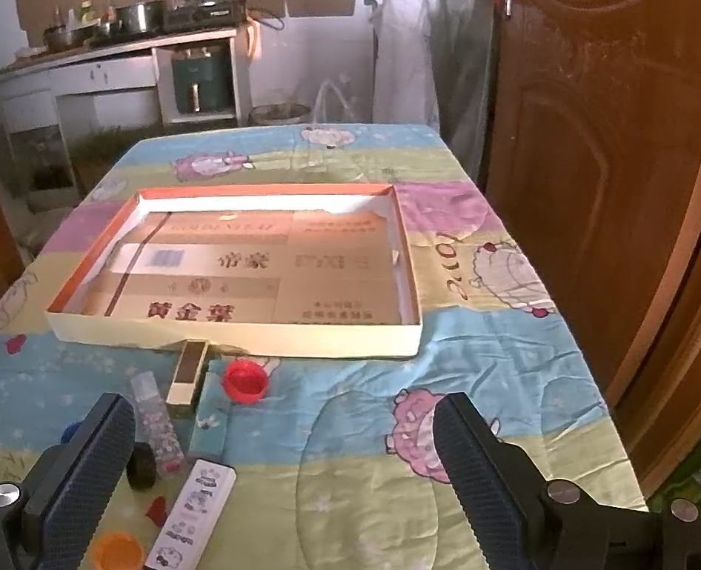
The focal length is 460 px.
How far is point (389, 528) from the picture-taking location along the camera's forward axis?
0.230 meters

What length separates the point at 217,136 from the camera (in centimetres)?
73.9

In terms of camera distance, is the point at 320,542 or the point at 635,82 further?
the point at 635,82

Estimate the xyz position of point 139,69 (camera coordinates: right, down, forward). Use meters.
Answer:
(-0.829, -0.880, 1.562)

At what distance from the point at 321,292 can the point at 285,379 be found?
9.9cm

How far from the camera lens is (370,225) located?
18.88 inches

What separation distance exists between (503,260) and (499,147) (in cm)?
89.0

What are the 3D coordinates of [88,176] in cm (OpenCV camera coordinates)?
(-120.6, -51.2, 183.8)

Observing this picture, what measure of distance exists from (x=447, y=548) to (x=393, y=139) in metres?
0.628

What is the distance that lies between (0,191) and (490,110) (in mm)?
2537

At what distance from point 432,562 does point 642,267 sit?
0.558m

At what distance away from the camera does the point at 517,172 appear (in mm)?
1084

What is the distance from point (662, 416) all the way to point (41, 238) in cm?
158.8

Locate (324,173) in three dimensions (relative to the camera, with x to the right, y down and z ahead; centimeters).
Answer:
(-3.3, -15.0, 60.3)

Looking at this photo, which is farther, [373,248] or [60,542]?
[373,248]

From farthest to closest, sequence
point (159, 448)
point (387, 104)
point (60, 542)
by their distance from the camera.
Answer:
point (387, 104) > point (159, 448) > point (60, 542)

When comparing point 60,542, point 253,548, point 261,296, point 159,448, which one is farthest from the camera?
point 261,296

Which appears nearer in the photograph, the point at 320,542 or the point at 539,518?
the point at 539,518

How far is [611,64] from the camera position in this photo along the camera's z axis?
0.591 meters

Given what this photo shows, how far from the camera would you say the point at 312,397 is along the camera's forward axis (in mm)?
304

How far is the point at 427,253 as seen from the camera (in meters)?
0.451

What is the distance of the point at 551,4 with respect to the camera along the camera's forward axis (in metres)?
0.756

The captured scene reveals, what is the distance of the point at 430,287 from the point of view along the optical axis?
0.405m
